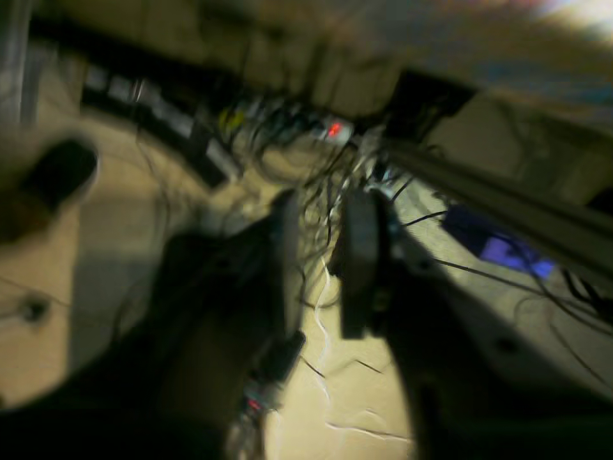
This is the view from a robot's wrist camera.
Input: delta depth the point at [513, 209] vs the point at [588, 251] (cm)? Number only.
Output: 8.5
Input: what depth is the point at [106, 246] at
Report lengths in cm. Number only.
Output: 93.4
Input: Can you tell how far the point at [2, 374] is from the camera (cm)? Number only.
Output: 98.8
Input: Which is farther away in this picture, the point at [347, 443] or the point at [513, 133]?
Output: point at [347, 443]
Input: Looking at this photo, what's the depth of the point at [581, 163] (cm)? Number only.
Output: 103.4
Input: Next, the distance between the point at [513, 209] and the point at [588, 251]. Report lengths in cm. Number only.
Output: 9.8
